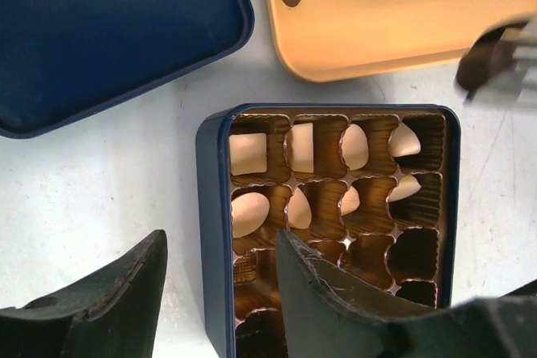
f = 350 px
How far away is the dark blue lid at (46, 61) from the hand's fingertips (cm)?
15.8
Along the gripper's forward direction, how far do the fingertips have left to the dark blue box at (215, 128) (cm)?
8.0
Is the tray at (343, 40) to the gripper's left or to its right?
right
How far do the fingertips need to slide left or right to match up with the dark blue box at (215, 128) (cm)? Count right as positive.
-0.4
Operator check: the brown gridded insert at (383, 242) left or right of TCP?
right
